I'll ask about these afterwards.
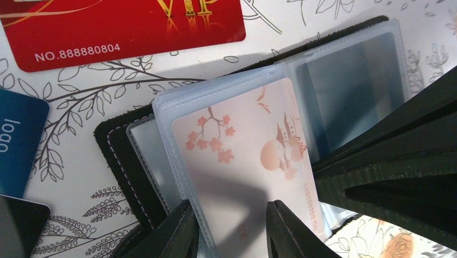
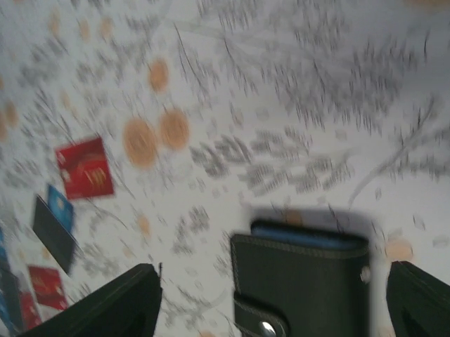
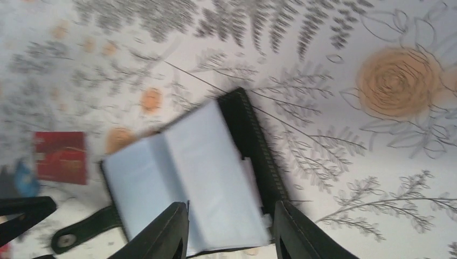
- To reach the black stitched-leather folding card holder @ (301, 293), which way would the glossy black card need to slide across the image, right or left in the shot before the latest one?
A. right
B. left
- A. right
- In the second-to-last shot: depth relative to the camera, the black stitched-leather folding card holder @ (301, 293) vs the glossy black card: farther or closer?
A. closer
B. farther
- A. closer
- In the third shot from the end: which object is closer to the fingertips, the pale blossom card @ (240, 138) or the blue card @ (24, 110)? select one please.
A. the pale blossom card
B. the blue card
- A. the pale blossom card
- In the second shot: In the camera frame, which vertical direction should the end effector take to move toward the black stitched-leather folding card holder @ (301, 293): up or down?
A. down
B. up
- A. down
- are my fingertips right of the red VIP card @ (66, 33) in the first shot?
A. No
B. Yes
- B. Yes
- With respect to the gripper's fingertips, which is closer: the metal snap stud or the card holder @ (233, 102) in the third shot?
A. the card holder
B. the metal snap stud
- A. the card holder
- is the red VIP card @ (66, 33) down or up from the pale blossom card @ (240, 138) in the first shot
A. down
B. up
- B. up
